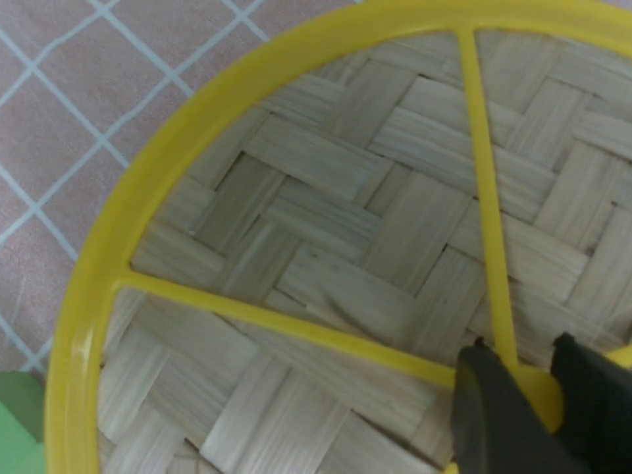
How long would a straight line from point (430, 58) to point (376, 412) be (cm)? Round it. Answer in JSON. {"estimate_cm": 9}
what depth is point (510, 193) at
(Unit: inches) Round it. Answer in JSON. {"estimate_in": 6}
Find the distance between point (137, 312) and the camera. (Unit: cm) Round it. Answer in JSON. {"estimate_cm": 15}
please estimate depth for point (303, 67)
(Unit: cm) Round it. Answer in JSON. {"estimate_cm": 17}
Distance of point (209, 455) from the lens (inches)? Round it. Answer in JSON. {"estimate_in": 5}
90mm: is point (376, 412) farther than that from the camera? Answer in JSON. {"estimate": true}
